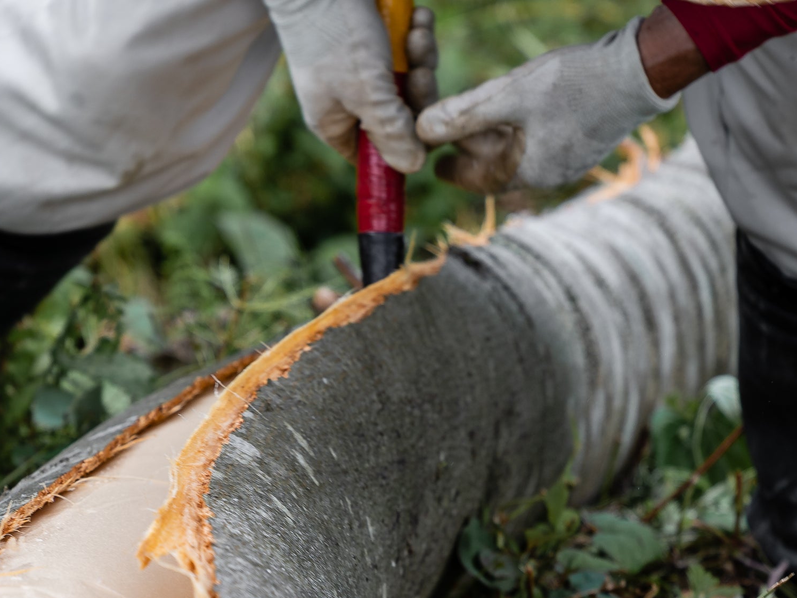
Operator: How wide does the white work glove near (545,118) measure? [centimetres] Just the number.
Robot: 9.4
